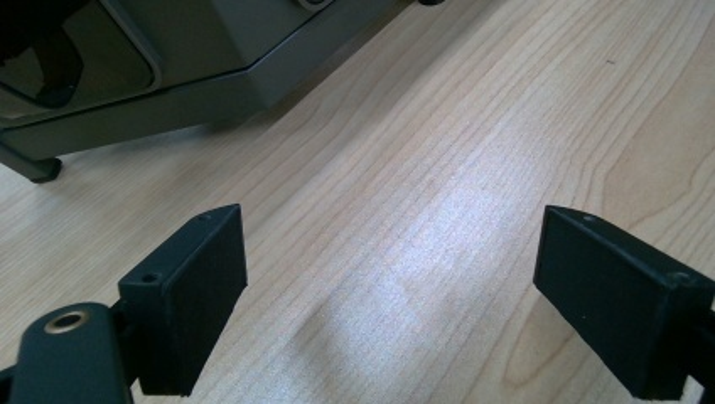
[request] Give me the range from the camera to the surface at (365, 223). Give it in m.
[reply] 0.143
[request] dist the surface at (407, 330) to the surface at (312, 130)? Give it in m.
[reply] 0.105
[request] Say whether the surface at (312, 130) is located less than 0.3 meters from the camera that shot this. Answer yes or no.
[reply] Yes.
[request] What's the range from the camera to the surface at (574, 226)? Give it in m.
[reply] 0.079
[request] How far is the surface at (540, 123) away from the surface at (122, 191)? Give it in m.
[reply] 0.199
[request] Say the depth of the surface at (540, 123). Give it in m.
[reply] 0.153
[request] Not the pixel distance, the real one: how far is the surface at (402, 371) from the surface at (574, 226)? Give it in m.
[reply] 0.066
[request] What depth does the camera see the surface at (407, 330) at? Give it in m.
[reply] 0.118
